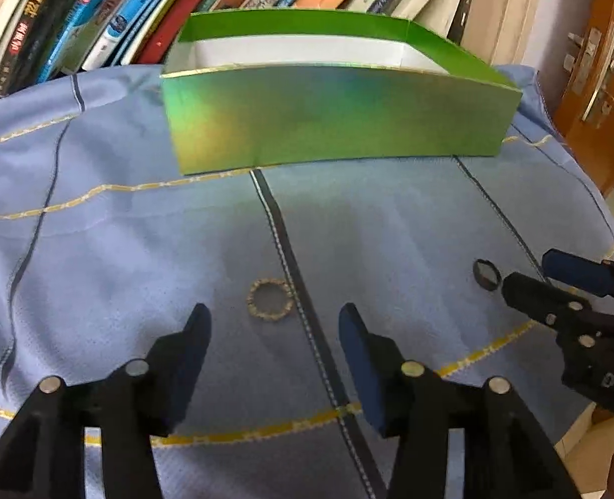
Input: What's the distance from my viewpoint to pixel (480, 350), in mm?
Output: 138 mm
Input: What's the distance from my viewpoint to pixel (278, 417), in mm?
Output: 114 mm
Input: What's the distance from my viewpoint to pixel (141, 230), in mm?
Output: 159 mm
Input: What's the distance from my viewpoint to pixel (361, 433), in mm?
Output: 113 mm
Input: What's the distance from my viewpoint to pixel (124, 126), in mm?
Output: 220 mm
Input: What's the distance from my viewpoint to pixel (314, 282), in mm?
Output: 154 mm
